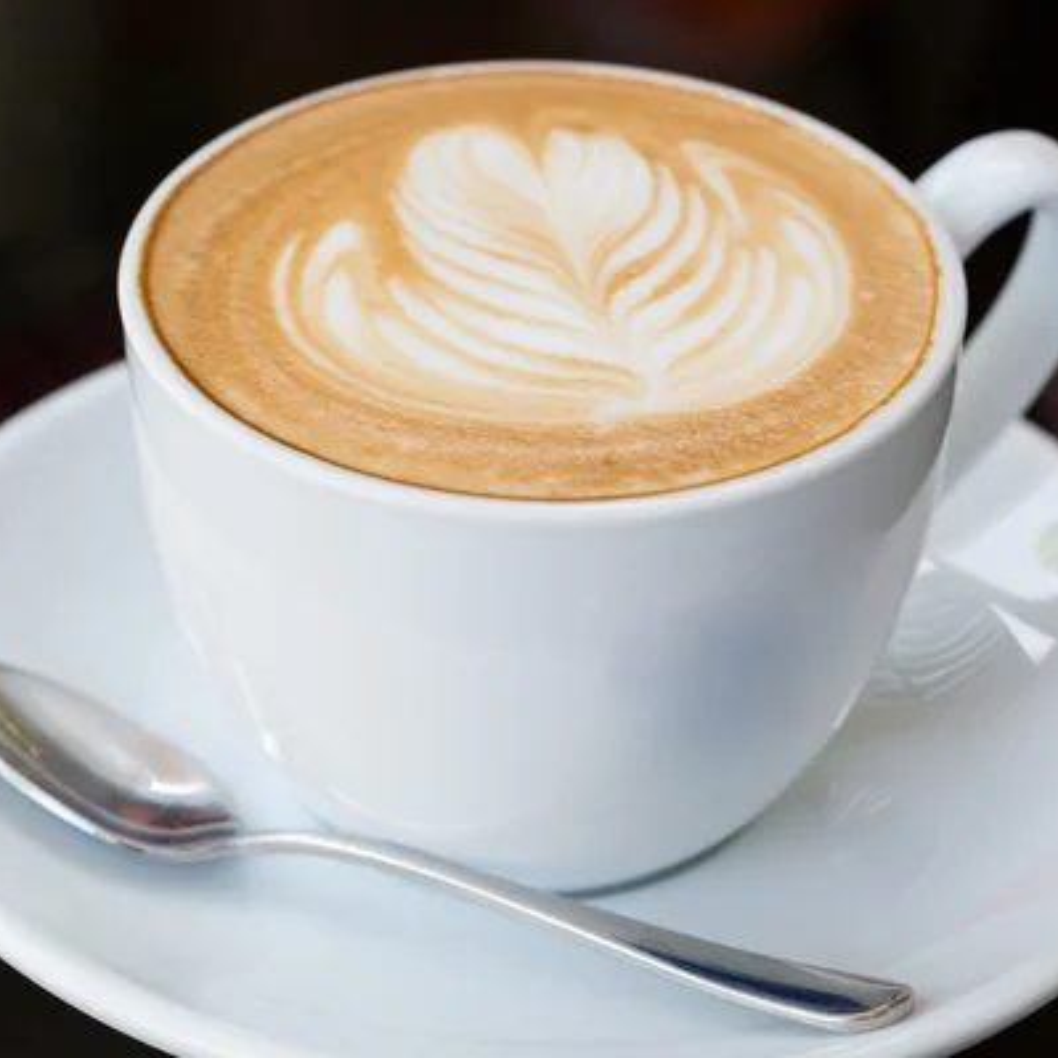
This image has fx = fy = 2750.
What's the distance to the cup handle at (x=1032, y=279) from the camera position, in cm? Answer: About 35.5cm.
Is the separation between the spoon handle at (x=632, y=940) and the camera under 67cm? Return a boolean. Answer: true
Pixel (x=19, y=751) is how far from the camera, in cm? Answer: Depth: 33.4cm.
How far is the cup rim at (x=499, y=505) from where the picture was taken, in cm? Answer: About 28.8cm.
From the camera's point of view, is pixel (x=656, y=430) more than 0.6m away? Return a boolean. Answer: false
